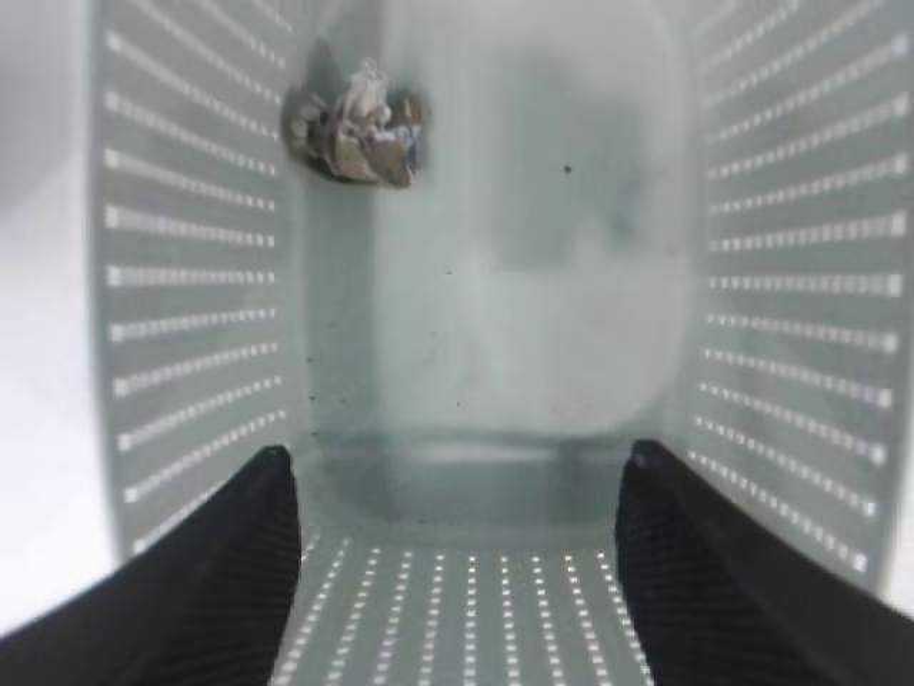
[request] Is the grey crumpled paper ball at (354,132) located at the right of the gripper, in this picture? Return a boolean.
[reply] False
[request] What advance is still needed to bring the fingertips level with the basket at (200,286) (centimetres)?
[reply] 6.8 centimetres from the fingertips.
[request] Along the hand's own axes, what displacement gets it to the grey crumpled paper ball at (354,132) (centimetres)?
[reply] Move 2.6 centimetres left, 3.8 centimetres up and 10.7 centimetres forward.
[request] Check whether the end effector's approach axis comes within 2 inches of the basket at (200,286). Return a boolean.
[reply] False
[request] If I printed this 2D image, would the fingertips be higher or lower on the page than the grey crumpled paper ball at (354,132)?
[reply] In the 2D image, the fingertips appear lower than the grey crumpled paper ball at (354,132).
